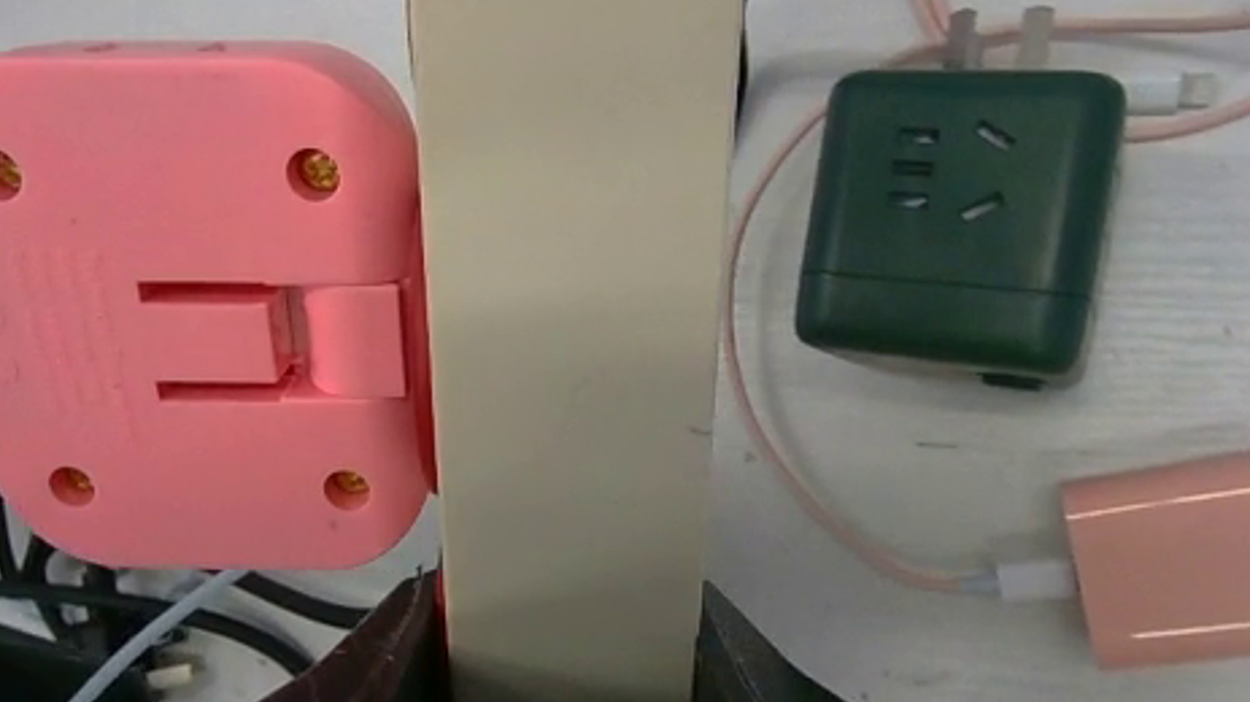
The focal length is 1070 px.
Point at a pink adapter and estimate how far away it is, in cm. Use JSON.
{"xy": [168, 230], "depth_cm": 11.8}
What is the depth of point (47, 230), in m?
0.118
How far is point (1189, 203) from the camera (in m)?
0.235
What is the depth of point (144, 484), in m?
0.133
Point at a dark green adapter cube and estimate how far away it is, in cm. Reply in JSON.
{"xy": [967, 179], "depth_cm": 20.3}
